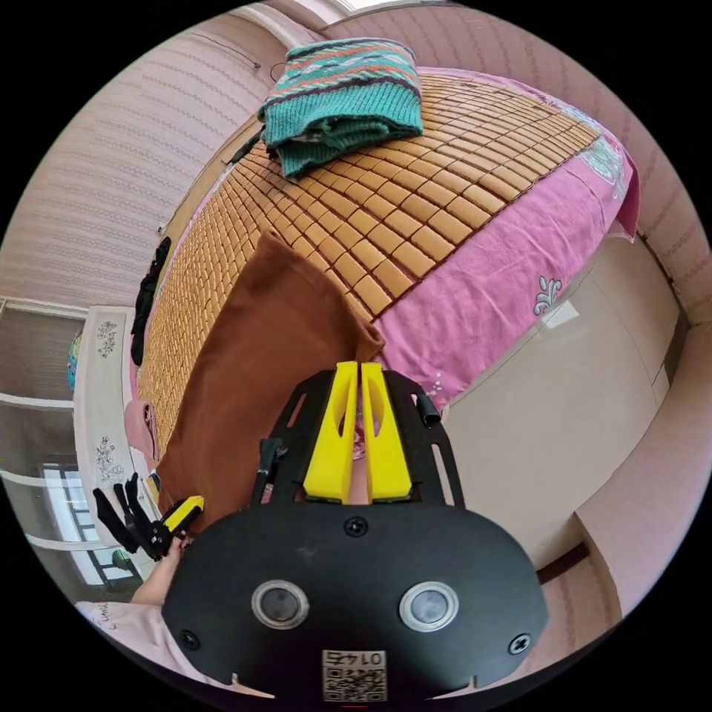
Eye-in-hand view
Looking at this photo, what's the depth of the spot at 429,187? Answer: Roughly 14.4 cm.
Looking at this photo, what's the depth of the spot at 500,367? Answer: Roughly 48.9 cm.
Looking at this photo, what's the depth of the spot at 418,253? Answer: Roughly 14.9 cm.
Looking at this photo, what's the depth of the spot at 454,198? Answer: Roughly 13.4 cm.
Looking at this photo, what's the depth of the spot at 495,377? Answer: Roughly 49.4 cm.
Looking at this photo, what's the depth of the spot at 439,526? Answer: Roughly 4.1 cm.
